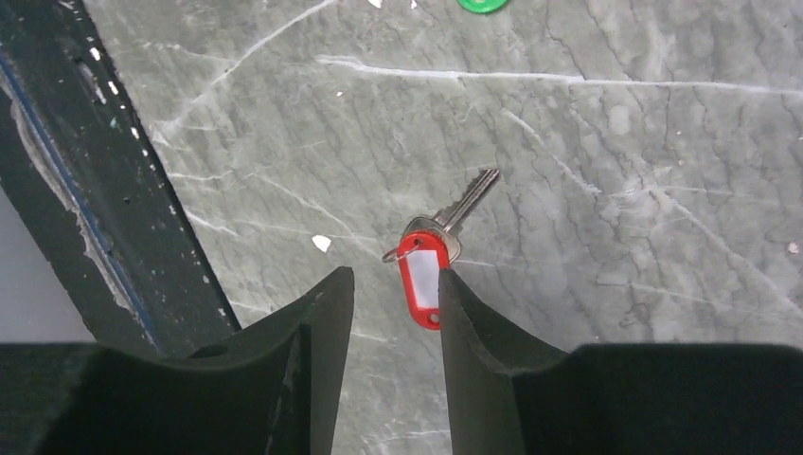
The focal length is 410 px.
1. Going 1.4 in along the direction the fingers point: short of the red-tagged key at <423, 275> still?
No.
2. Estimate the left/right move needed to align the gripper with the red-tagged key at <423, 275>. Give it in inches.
Right by 0.5 in.
